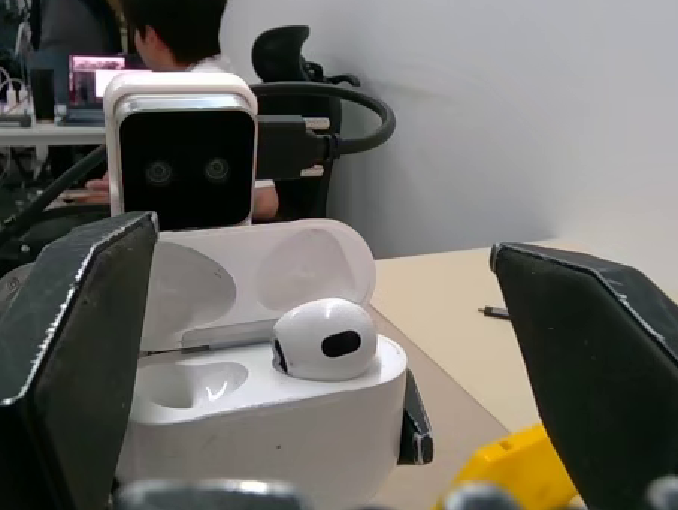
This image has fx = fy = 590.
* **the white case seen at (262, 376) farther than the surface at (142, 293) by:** 3.4 centimeters.
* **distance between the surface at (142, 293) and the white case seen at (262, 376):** 4.2 centimeters.
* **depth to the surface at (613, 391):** 7.3 centimeters.
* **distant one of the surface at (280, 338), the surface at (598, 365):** The surface at (280, 338).
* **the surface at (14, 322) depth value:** 6.0 centimeters.
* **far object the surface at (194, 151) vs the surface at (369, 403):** The surface at (194, 151).
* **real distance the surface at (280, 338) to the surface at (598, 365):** 7.0 centimeters.
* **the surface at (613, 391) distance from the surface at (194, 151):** 12.4 centimeters.
